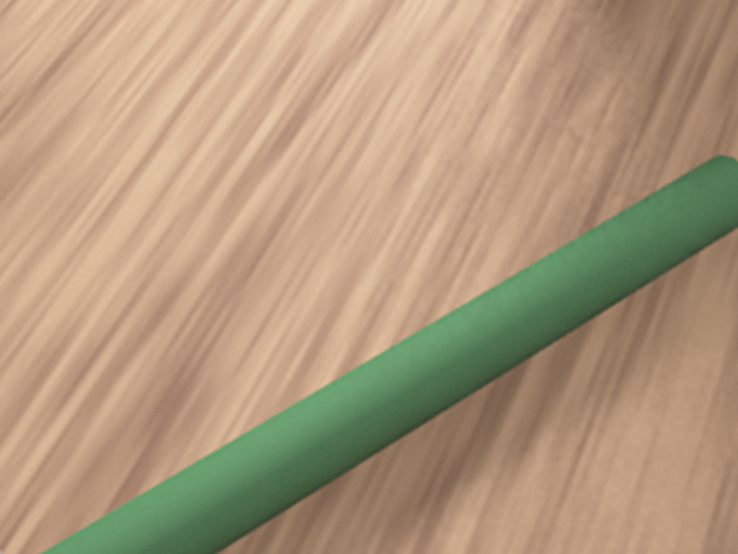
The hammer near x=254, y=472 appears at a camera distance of 18.4 in.
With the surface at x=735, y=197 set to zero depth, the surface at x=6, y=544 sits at -3.3 in.
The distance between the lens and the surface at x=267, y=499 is 18.4 in.
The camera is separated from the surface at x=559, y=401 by 20.6 in.
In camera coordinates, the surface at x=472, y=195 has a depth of 23.1 in.
